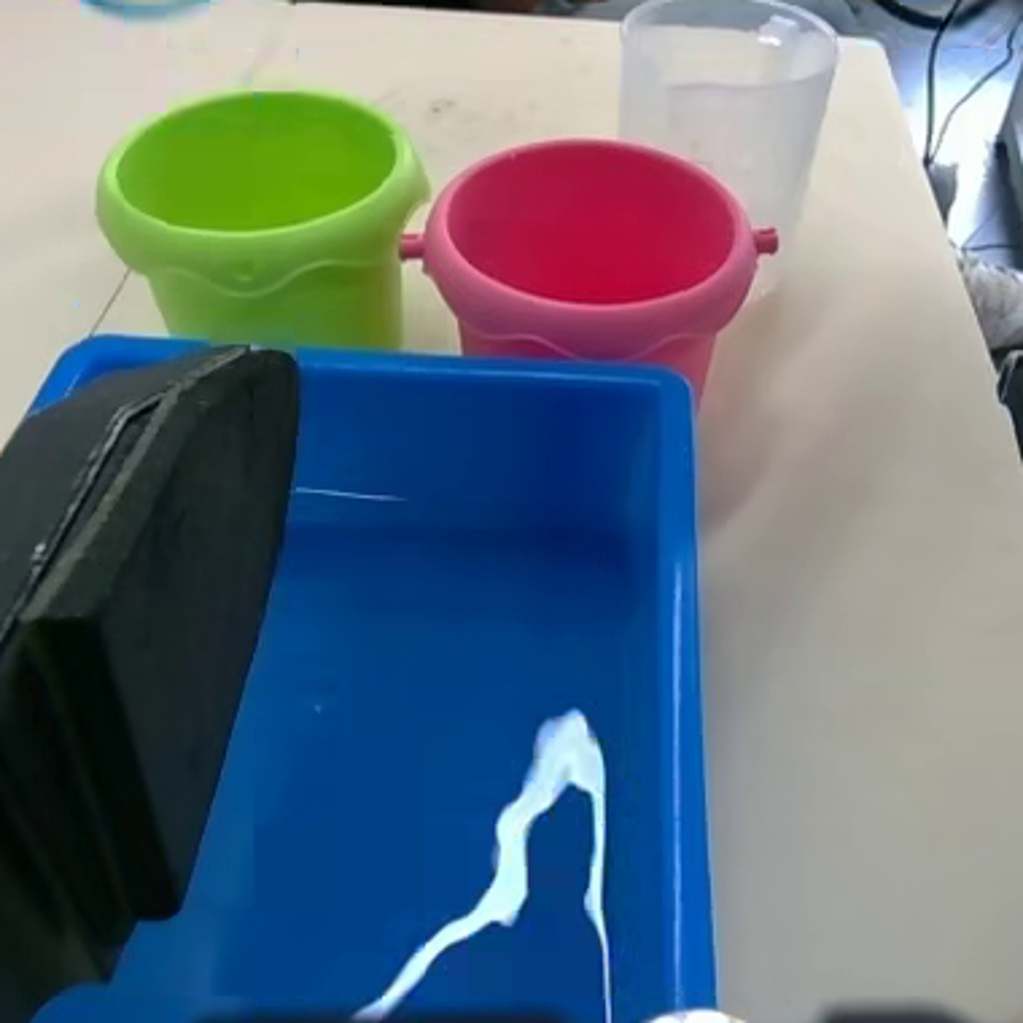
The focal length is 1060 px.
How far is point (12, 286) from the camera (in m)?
0.47
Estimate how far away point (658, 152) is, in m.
0.40
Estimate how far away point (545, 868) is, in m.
0.27
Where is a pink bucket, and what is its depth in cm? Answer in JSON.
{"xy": [572, 249], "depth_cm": 41.4}
